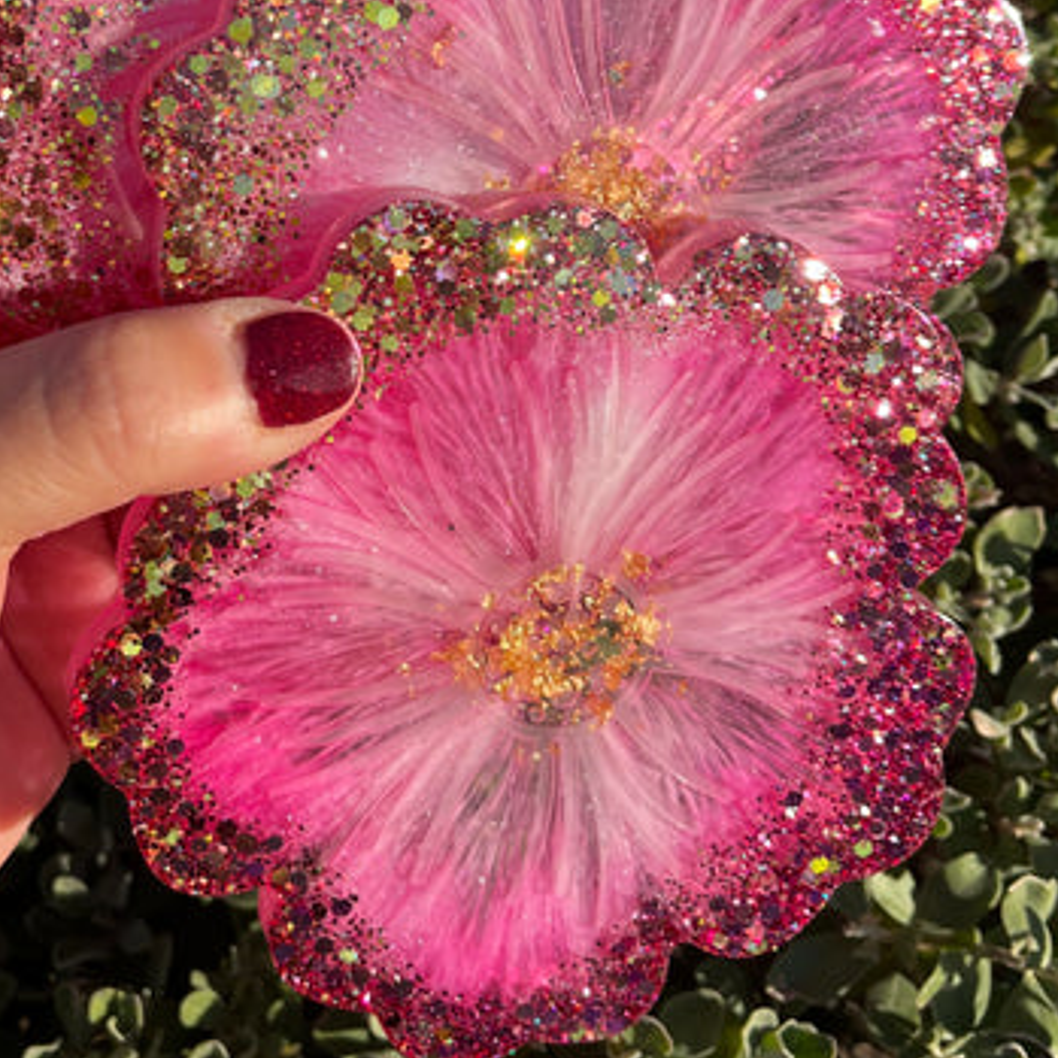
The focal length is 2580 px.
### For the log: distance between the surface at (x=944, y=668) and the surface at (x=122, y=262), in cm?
10.5

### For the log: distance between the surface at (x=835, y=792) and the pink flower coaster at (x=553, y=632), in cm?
4.2

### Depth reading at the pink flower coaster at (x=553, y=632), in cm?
28.6

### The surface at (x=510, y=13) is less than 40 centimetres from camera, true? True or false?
True

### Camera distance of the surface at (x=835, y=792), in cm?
29.9

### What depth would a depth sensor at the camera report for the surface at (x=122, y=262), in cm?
28.5

